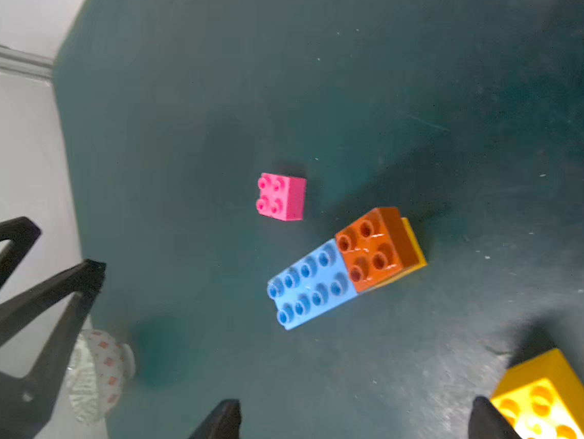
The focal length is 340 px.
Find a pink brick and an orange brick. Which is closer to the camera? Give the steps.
Pink brick: at (283, 190), depth ≈ 27.0 cm
Orange brick: at (375, 248), depth ≈ 17.5 cm
Compare the depths: 17.5 < 27.0
Closer to the camera: orange brick
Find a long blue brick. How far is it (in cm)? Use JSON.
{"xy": [311, 288], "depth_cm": 20.1}
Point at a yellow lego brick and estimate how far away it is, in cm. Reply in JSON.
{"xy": [542, 399], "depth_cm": 14.9}
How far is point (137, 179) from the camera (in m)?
0.47
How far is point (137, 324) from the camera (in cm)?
47.5
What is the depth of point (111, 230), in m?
0.52
